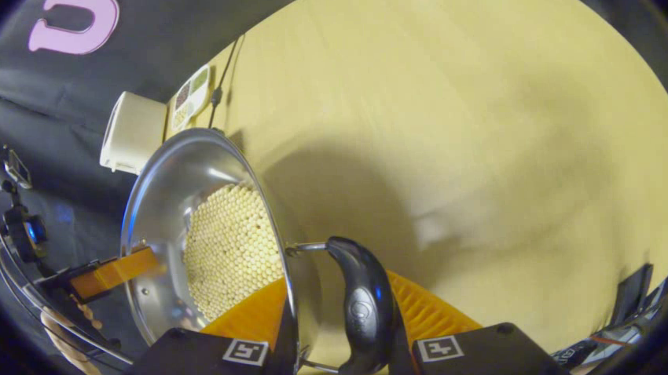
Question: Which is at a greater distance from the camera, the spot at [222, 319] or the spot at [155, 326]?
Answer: the spot at [155, 326]

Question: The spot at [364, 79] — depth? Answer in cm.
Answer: 29 centimeters

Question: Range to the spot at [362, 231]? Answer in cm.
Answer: 25 centimeters

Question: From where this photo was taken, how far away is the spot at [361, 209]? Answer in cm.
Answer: 26 centimeters

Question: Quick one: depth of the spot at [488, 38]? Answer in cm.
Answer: 21 centimeters

